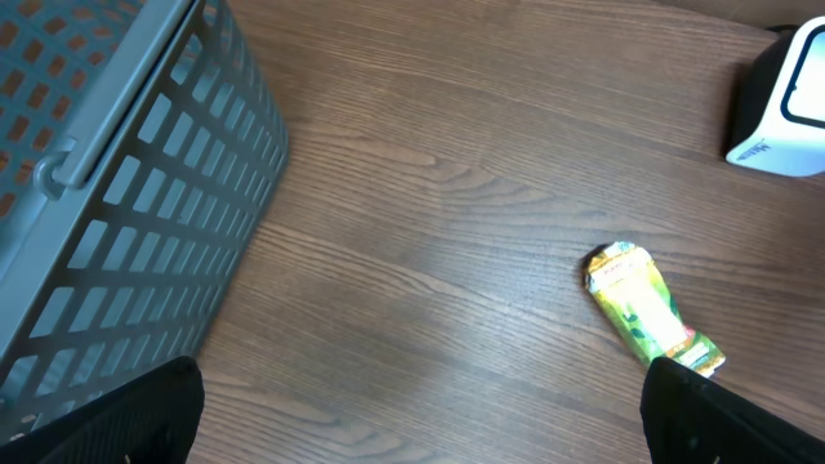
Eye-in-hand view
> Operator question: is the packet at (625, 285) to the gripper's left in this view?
No
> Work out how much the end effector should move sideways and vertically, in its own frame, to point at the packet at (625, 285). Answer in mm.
198 right and 143 down
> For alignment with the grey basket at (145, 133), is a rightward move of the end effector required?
No
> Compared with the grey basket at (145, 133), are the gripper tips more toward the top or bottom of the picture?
Bottom
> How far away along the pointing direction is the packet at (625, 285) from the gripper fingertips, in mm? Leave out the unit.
258
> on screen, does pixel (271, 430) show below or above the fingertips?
Below
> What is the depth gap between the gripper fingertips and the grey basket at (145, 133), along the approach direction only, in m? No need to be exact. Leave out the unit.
0.15
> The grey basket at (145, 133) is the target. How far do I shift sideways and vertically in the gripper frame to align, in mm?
141 left and 23 up
